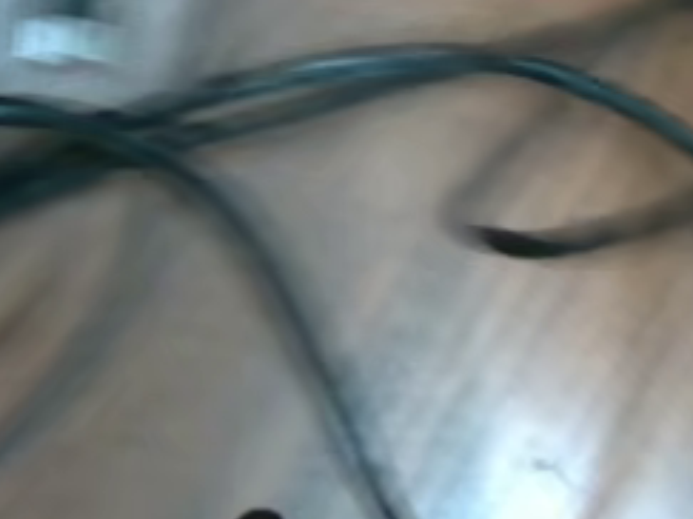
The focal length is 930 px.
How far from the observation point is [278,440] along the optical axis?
0.627 ft

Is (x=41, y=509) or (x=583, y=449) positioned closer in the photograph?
(x=41, y=509)

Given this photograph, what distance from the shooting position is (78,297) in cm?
17.9

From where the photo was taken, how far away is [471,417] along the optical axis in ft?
0.660

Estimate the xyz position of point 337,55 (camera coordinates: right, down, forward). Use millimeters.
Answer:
(-1, -40, 186)

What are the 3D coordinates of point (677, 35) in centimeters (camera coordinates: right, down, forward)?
(7.6, -5.2, 20.4)

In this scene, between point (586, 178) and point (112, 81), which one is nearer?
point (112, 81)

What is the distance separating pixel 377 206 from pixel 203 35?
0.047m

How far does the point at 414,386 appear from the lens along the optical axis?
0.647 feet

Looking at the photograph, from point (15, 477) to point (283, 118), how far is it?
0.268 ft

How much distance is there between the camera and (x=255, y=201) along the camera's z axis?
185 millimetres

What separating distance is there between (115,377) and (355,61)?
76mm

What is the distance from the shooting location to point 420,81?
0.191 meters

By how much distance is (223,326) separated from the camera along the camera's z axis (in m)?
0.186

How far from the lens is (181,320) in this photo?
18.4cm

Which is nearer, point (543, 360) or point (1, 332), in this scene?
point (1, 332)

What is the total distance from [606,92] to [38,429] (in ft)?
0.437

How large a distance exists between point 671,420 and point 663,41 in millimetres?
90

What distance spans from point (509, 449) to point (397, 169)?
67mm

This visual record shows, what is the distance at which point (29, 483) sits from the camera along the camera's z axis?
0.181m

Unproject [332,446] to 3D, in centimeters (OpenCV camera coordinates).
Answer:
(-0.2, 3.8, 19.4)
